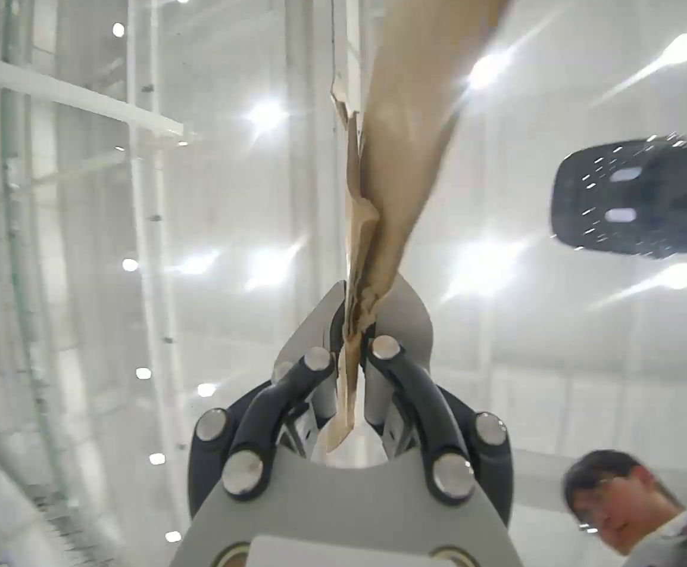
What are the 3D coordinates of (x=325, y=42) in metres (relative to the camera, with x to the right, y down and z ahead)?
(-0.169, -2.555, 2.887)

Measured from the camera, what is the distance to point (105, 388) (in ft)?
12.868

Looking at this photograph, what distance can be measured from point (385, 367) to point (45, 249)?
5.077 m

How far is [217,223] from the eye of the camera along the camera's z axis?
11.345 feet

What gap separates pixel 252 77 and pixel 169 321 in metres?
3.184

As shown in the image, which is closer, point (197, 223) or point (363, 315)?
point (363, 315)

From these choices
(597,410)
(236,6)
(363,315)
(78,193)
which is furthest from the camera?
(78,193)

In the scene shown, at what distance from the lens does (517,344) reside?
242.3 centimetres

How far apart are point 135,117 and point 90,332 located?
2919 millimetres

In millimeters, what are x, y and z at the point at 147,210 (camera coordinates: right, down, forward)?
(-2539, -965, 3655)

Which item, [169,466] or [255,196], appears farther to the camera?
[169,466]

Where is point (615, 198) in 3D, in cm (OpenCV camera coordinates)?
(36.4, -11.3, 35.7)

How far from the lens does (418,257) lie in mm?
2595

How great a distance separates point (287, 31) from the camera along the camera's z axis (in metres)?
2.879

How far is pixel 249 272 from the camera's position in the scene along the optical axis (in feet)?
11.156

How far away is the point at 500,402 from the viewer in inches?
99.38

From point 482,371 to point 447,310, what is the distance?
63.4 centimetres

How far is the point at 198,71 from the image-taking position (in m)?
3.284

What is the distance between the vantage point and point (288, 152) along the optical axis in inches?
121.55

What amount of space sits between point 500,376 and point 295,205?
2.617 meters

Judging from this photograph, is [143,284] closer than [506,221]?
No

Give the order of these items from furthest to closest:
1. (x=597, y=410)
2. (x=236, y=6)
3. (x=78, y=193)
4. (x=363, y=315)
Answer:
(x=78, y=193) → (x=236, y=6) → (x=597, y=410) → (x=363, y=315)

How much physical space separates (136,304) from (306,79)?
3566mm
